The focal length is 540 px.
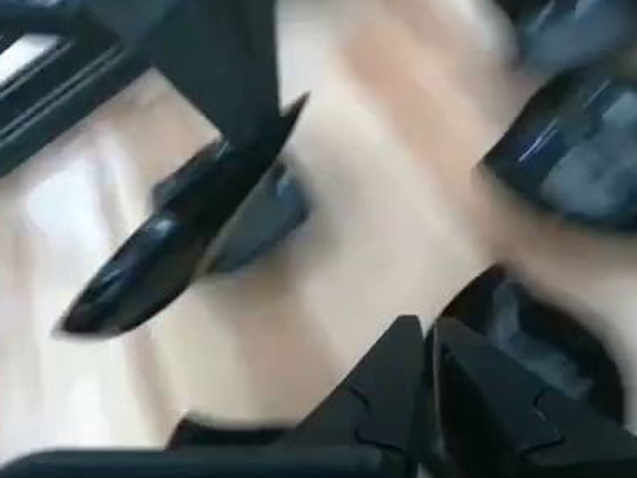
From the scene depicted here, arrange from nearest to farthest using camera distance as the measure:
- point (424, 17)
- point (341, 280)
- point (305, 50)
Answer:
point (341, 280)
point (424, 17)
point (305, 50)

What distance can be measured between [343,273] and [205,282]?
8.3 centimetres

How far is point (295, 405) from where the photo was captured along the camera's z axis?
254 mm

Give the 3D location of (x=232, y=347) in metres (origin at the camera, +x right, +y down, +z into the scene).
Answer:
(-0.044, 0.056, 0.283)

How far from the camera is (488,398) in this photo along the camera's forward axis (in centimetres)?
6.8

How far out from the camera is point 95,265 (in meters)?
0.352

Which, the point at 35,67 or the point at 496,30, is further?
the point at 35,67

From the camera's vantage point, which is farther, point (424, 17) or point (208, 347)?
point (424, 17)

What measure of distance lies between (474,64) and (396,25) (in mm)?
62

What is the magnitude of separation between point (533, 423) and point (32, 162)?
444 mm

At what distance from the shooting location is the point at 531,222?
238 millimetres

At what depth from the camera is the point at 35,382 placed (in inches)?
13.13

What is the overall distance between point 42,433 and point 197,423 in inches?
5.16

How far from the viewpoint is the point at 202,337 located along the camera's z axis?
0.962ft

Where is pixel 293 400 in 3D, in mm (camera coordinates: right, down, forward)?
(-11, 76, 255)

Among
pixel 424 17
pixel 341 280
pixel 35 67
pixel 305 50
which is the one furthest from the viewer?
pixel 35 67

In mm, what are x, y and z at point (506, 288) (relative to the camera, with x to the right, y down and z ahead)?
(77, 20, 211)

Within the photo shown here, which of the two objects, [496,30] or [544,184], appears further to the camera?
[496,30]

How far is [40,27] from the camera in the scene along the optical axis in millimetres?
369

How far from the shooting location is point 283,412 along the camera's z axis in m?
0.256

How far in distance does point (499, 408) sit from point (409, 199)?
0.212 m

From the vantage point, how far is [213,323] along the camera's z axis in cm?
29.3

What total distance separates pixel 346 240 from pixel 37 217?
24.3cm
